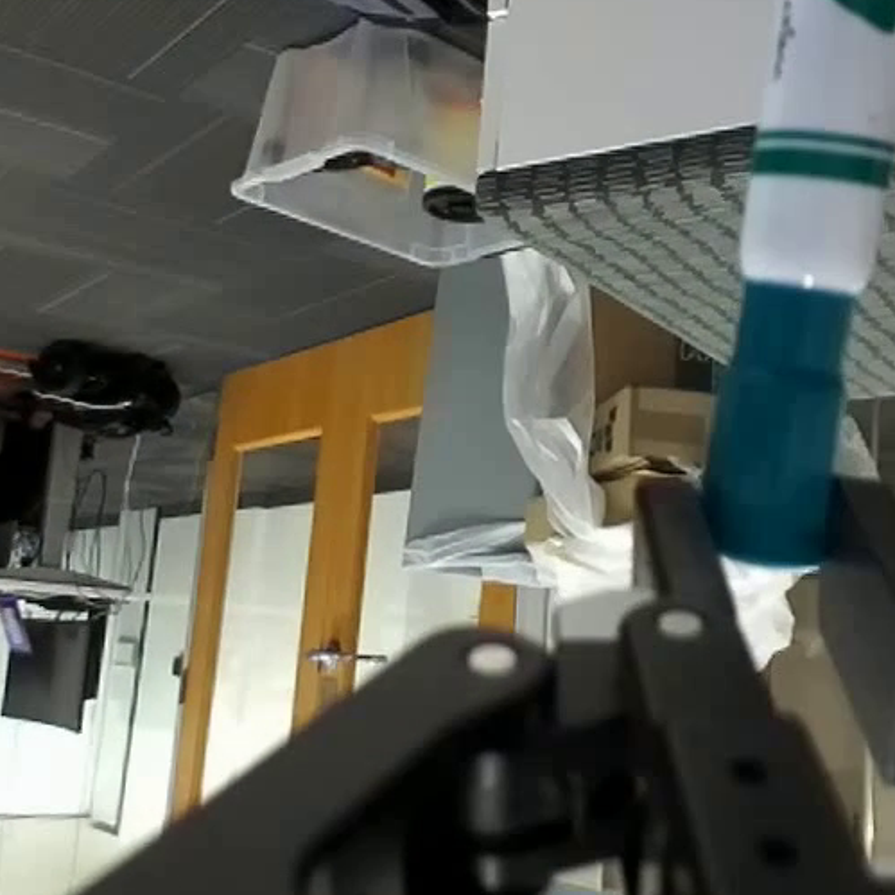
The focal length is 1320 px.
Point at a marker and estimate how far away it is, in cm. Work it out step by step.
Position in the image: (824, 183)
Edges: (752, 153), (892, 175)
Size in pixels = sqrt((892 - 752)^2 + (175 - 153)^2) = 142 px
Real size: about 1.7 cm
Depth = focal length * real size / size in pixels = 1320 * 1.7 / 142 = 15.8 cm
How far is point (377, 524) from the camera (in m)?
4.42
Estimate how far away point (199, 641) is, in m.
4.97
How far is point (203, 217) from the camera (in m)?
3.09
